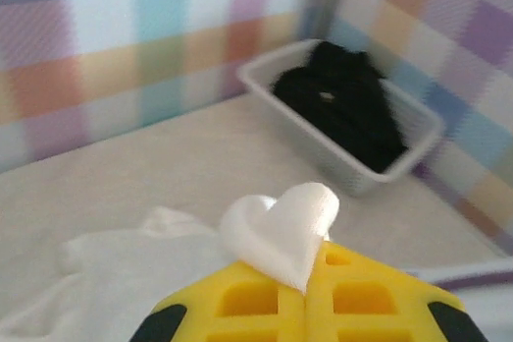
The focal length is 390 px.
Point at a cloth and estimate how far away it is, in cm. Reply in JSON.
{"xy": [337, 92], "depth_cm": 75.7}
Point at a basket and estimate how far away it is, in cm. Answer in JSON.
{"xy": [420, 125], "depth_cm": 78.1}
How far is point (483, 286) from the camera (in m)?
0.24
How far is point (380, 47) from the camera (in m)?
0.81
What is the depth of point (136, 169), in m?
0.62
